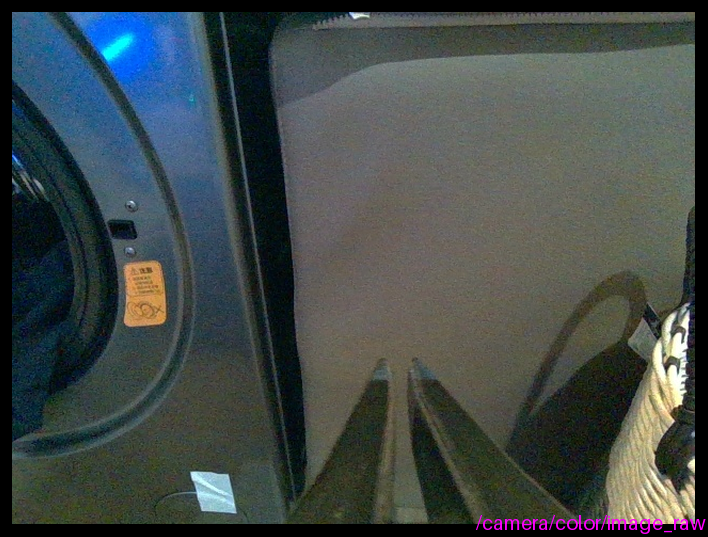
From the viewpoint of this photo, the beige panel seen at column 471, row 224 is 0.314 meters away.
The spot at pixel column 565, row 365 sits 0.382 meters from the camera.
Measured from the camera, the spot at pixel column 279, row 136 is 0.296 meters away.
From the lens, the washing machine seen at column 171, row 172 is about 0.286 meters away.
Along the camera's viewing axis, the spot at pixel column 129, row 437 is 0.428 meters out.
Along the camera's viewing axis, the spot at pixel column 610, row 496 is 0.282 meters out.
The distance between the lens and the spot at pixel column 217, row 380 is 0.383 meters.
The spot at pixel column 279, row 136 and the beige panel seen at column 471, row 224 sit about 0.152 meters from each other.
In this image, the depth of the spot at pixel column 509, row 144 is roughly 0.283 meters.
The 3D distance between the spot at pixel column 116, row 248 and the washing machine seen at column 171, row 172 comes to 0.086 meters.
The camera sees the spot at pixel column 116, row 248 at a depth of 0.325 meters.
